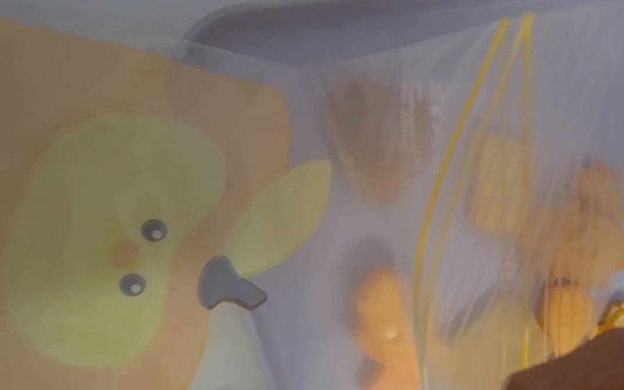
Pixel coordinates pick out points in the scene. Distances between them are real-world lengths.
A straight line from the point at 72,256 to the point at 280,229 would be 7.0 centimeters long.
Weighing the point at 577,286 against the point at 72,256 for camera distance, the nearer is the point at 72,256.
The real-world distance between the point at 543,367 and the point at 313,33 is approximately 15.7 centimeters.
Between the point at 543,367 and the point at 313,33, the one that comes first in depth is the point at 543,367.
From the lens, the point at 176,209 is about 16.4 centimeters away.
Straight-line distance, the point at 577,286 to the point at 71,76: 25.2 centimeters.
